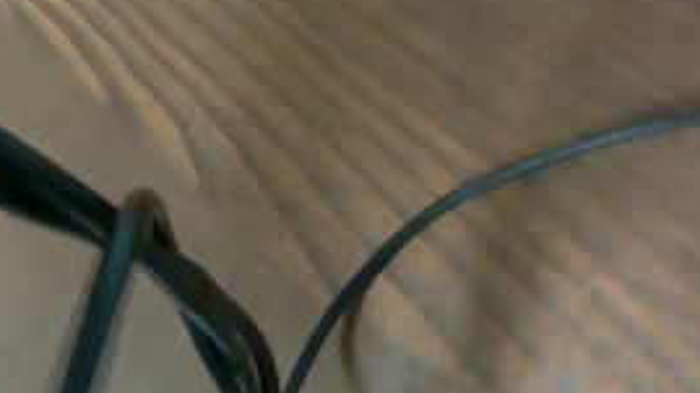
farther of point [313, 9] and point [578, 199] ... point [313, 9]
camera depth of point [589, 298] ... 0.265 m
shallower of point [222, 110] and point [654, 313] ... point [654, 313]
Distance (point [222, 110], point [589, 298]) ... 0.145 m
